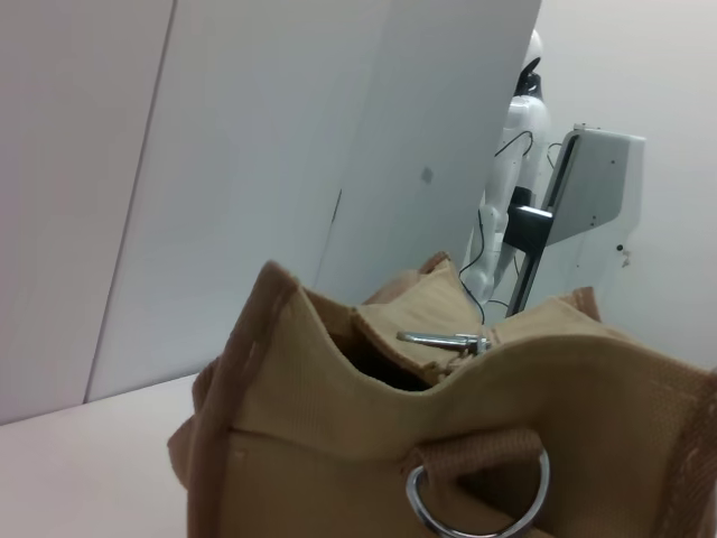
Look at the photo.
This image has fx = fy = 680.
closer one (pixel (x=687, y=147), pixel (x=517, y=67)) - pixel (x=517, y=67)
Euclidean distance pixel (x=500, y=166) to pixel (x=280, y=123) - 1.5 meters
pixel (x=500, y=166) distance from viewpoint - 2.1 meters
pixel (x=38, y=156) depth estimate - 0.5 meters
